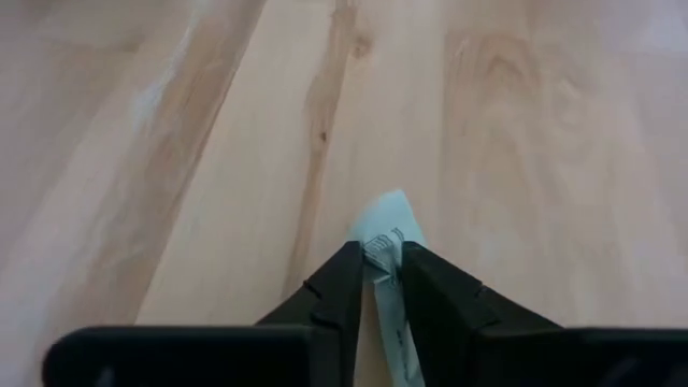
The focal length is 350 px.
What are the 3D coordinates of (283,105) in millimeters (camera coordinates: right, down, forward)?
(-25, -35, 138)

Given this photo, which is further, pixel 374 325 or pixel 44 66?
pixel 44 66

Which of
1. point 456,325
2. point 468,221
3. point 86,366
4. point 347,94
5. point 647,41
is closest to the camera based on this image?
point 86,366

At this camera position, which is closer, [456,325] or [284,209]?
[456,325]

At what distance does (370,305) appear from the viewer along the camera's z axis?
10.5cm

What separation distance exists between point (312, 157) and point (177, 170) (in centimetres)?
4.7

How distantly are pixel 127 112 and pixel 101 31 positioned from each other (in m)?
0.05

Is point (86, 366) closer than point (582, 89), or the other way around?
point (86, 366)

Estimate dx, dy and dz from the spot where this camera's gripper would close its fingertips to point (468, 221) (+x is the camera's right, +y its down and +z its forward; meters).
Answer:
(0.032, -0.009, 0.011)

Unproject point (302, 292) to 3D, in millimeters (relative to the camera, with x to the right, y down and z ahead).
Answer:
(-9, 20, 70)

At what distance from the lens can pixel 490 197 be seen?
0.13 meters

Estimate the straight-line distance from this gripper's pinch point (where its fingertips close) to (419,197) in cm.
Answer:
2.8

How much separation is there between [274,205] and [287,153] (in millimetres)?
22

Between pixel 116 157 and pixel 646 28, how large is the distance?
0.26m

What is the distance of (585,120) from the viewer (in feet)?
0.48

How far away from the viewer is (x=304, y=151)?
5.07 inches

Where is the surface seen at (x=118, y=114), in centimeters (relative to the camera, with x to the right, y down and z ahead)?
(-8.6, -3.0, 13.0)

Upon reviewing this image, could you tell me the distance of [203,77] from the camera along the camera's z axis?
5.57 inches

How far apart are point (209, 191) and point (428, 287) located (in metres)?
0.08

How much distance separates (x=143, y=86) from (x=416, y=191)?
11.4 centimetres

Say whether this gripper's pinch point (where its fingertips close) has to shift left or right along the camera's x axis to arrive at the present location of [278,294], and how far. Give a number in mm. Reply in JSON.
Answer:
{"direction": "left", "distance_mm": 31}

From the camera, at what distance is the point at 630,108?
5.99 inches

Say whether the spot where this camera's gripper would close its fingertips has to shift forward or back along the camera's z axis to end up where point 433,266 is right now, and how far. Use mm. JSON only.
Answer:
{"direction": "back", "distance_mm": 24}

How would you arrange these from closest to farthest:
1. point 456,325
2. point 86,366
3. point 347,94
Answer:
point 86,366, point 456,325, point 347,94

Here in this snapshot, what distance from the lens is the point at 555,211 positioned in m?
0.12

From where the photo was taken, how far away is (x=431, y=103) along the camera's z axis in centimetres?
14.4

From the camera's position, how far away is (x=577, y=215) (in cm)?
12.5
